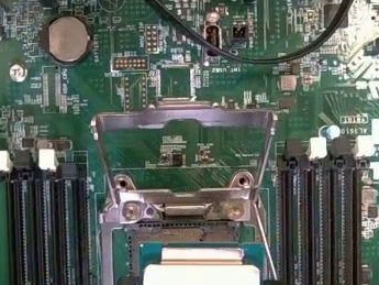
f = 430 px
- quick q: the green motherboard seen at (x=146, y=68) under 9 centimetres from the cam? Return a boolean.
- False
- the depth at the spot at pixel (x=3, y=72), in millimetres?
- Somewhere near 200 millimetres.
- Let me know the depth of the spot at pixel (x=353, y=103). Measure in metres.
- Roughly 0.205 metres.
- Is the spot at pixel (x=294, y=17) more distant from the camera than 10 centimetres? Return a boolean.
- True
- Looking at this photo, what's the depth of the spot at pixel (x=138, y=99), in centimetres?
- 20.2 centimetres or so.
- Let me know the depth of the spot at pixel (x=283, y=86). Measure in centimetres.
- 20.3 centimetres from the camera.
